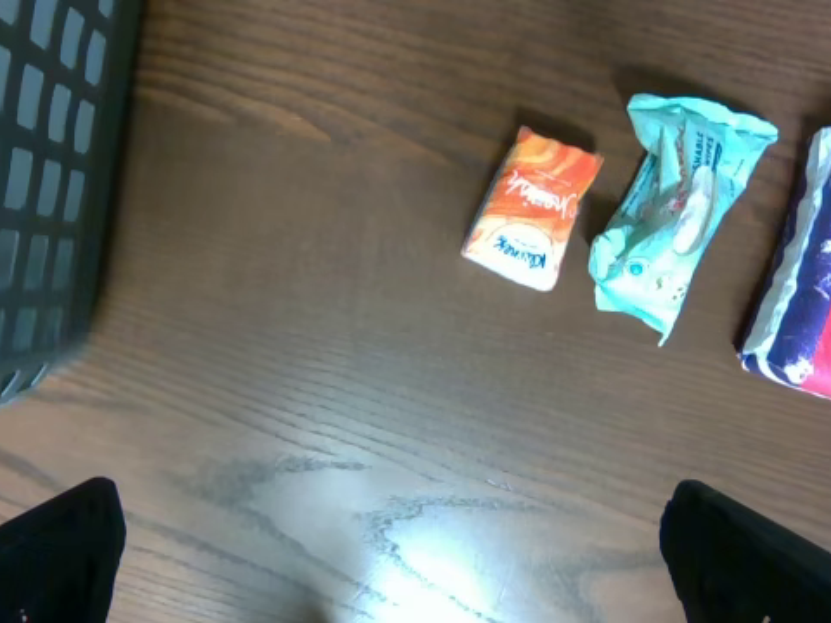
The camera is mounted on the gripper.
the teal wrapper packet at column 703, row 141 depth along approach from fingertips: 0.210 meters
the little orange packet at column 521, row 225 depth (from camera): 0.285 meters
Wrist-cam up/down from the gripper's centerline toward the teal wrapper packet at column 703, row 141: up
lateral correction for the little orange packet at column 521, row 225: right
